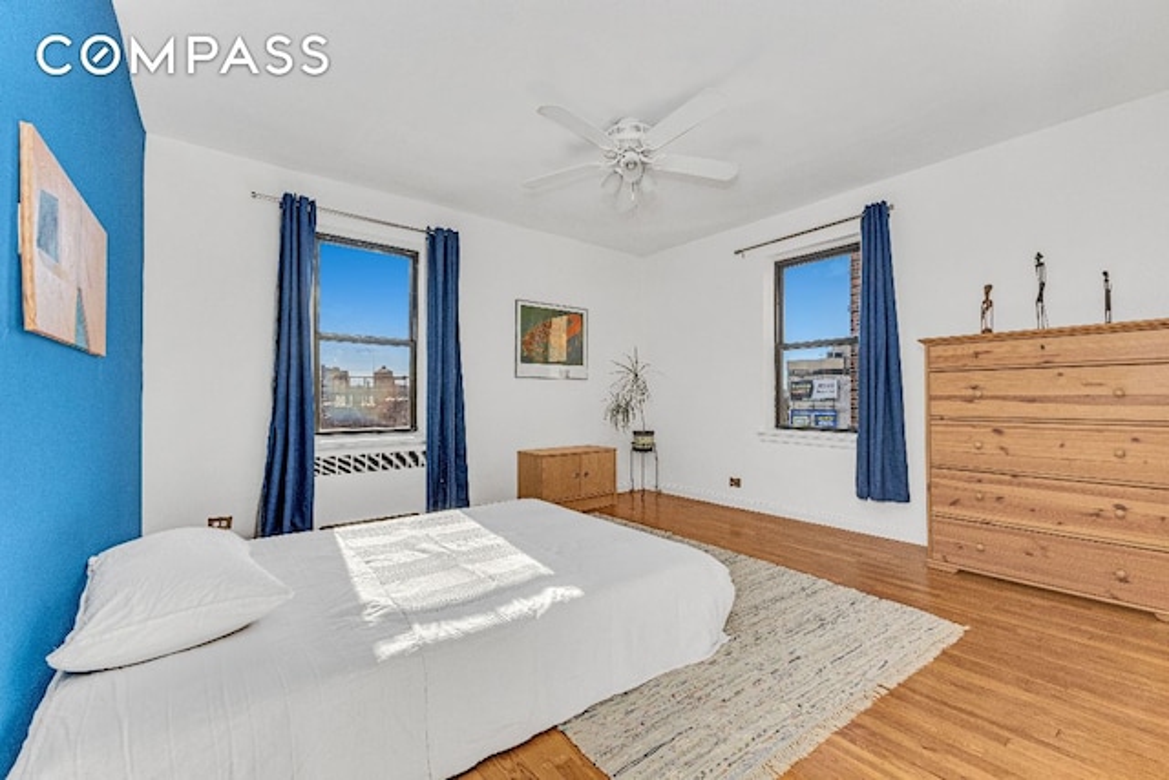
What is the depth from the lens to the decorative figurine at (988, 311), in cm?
341.0
